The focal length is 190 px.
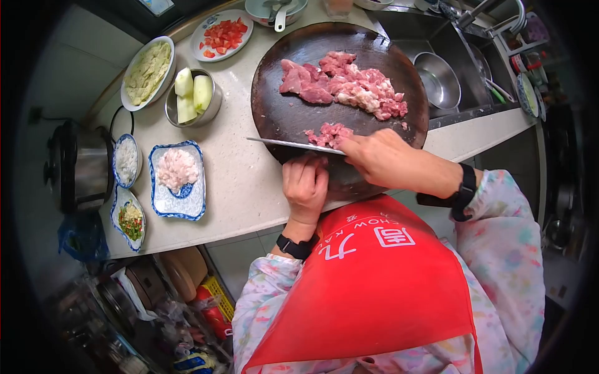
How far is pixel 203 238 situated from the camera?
16.50 inches

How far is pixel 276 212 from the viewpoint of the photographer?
411 millimetres

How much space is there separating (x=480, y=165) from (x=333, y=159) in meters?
1.747

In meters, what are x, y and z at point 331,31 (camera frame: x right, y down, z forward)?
(0.063, -0.339, 0.333)

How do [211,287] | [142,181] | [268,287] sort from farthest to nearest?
1. [211,287]
2. [142,181]
3. [268,287]

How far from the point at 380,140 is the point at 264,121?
222mm

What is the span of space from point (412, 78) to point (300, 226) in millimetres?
409

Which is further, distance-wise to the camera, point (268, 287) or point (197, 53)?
point (197, 53)

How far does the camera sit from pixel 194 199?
0.399m

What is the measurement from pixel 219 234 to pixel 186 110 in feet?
0.984

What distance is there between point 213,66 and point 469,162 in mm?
2008

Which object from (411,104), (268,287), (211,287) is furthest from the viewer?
(211,287)

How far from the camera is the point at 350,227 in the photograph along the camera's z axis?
27.0 centimetres

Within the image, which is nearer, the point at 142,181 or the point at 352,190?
the point at 352,190

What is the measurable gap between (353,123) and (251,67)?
0.272 meters

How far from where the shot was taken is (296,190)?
29.9 cm

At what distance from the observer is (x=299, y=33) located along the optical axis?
1.089 feet

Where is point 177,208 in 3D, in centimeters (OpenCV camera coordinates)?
(-31.9, 6.9, 40.2)

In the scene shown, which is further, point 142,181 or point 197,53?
point 142,181

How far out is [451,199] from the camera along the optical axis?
7.61 inches

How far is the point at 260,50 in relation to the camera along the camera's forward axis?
14.82 inches

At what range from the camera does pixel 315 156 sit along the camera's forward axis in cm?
33.3

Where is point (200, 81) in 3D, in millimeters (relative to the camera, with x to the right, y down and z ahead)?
(-229, -221, 337)
